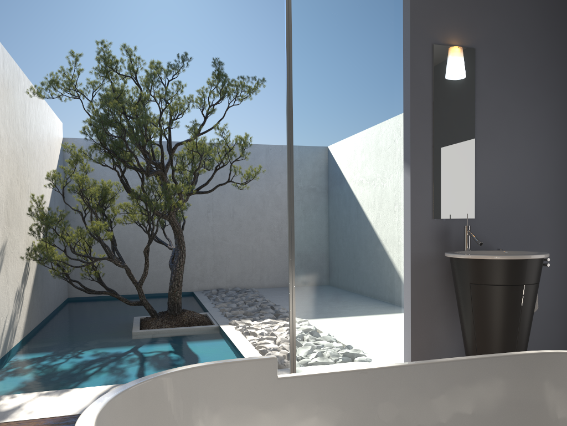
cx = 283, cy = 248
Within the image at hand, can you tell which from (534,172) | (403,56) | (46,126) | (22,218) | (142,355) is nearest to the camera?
(403,56)

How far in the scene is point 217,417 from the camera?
1.63 meters

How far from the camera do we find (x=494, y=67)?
12.2 feet

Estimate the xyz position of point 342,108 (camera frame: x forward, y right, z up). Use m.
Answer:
(3.53, 0.42, 1.01)

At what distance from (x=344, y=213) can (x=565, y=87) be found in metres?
2.11

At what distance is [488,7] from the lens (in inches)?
145

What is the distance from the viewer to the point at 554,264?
395 centimetres

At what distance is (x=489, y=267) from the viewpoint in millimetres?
3063

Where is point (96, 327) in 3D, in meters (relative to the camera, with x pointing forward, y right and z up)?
(6.12, -2.34, -0.99)

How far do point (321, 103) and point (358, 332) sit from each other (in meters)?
1.68

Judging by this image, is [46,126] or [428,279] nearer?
[428,279]

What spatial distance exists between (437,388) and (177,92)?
4489 mm

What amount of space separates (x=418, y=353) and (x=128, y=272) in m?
3.71

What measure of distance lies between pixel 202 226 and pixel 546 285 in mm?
6340

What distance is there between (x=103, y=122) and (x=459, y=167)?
3244 mm

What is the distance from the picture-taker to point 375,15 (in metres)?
3.57

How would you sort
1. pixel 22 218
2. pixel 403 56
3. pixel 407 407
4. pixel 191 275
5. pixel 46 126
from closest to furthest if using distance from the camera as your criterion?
pixel 407 407 < pixel 403 56 < pixel 22 218 < pixel 46 126 < pixel 191 275

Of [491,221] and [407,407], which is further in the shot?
[491,221]

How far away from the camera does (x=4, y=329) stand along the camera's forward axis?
465 cm

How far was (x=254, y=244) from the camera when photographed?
370 inches

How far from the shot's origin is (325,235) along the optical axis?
3529 mm

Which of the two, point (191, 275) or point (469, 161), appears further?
point (191, 275)

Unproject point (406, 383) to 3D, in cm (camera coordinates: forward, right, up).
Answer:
(184, 46, -51)
